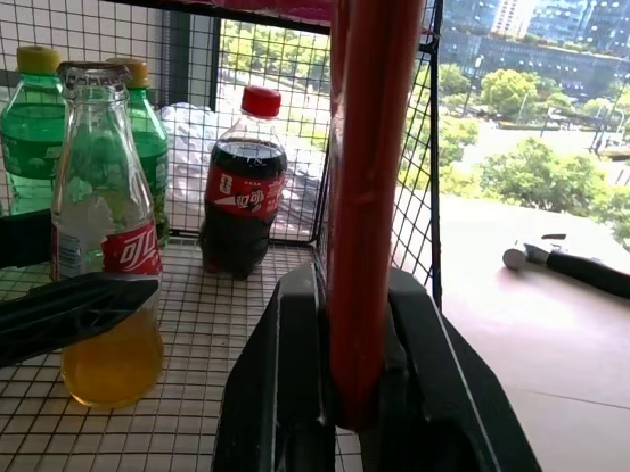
[request] Can you tell me whether the spot at (158, 159) or the spot at (13, 464) is closer to the camera?
[reply] Closer: the spot at (13, 464)
[request] Please report the distance between the lens and the spot at (456, 356).
[reply] 6.6 cm.
[request] Camera distance of the spot at (22, 247)?
[reply] The spot at (22, 247) sits about 23.4 cm away.
[request] Please tell me the depth of the spot at (93, 303) as seen from the camera.
[reply] It's about 18.3 cm away.
[request] Which of the two, the spot at (153, 367) or the spot at (132, 206), is further from the camera?
[reply] The spot at (153, 367) is farther.
[request] Between the spot at (153, 367) and the spot at (22, 247), what's the distance?
[reply] It's about 9.7 cm.
[request] Distance, the spot at (132, 206) to the spot at (456, 356)?
[reply] About 18.1 cm.
